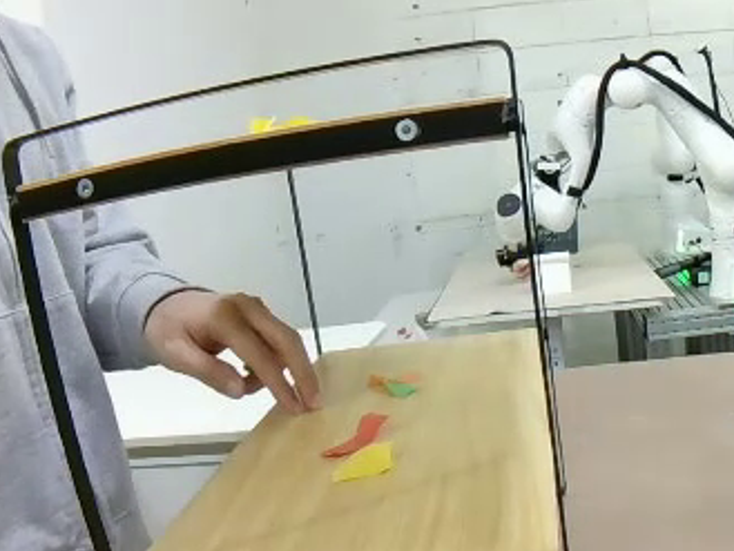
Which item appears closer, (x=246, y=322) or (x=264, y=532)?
(x=264, y=532)

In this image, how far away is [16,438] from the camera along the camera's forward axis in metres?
0.524

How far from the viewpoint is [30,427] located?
0.533 m

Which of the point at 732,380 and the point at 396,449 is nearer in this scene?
the point at 396,449

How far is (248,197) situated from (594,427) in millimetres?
2407

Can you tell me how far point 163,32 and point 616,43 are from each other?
6.284ft

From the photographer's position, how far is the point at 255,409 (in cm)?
114.1

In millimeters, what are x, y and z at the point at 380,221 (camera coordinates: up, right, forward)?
(240, 56, 3620)

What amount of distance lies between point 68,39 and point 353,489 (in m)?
1.963

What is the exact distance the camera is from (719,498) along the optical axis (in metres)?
0.635

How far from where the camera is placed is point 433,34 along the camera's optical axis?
11.356ft

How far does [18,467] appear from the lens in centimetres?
52.3

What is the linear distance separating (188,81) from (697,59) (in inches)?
84.62

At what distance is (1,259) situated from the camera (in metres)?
0.543

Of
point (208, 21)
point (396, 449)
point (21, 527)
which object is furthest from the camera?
point (208, 21)

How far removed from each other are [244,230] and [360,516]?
2.711m

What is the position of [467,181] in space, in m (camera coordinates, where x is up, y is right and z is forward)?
(0.415, 0.435, 3.536)

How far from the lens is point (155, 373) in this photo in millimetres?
1461

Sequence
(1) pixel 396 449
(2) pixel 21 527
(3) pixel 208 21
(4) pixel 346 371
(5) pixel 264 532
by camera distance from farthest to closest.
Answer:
(3) pixel 208 21 → (4) pixel 346 371 → (2) pixel 21 527 → (1) pixel 396 449 → (5) pixel 264 532

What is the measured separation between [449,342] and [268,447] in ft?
0.745

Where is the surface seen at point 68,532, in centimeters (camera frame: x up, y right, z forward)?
(-18.1, -22.4, 54.9)

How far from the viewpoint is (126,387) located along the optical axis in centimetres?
140.4

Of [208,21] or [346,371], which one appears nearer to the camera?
[346,371]
